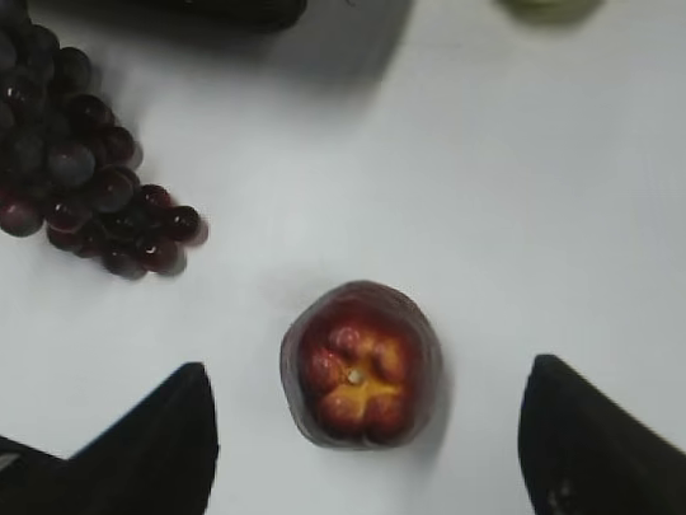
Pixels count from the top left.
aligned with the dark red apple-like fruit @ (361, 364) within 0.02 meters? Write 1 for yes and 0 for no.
0
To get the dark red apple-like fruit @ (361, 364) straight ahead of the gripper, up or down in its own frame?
Down.
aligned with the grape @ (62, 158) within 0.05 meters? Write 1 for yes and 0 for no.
0
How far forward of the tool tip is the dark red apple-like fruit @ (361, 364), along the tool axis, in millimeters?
90 millimeters.
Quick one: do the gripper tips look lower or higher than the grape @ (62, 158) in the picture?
Lower.
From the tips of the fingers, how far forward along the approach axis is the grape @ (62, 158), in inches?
5.8 inches.
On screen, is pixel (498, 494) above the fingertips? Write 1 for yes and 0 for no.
0.
